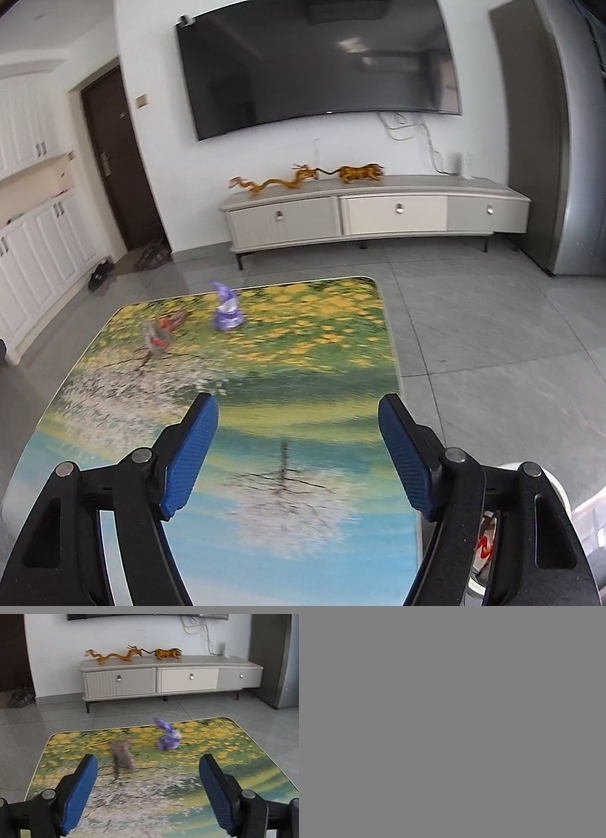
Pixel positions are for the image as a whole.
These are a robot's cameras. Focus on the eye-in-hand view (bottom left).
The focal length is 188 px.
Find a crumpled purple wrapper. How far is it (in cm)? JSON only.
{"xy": [167, 737], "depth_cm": 45.3}
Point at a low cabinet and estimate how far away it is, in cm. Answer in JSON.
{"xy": [169, 679], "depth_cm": 160.0}
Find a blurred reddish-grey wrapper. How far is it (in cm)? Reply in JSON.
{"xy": [123, 756], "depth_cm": 40.8}
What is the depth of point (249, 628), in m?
1.809
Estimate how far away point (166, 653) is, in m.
1.654
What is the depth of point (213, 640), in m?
1.815
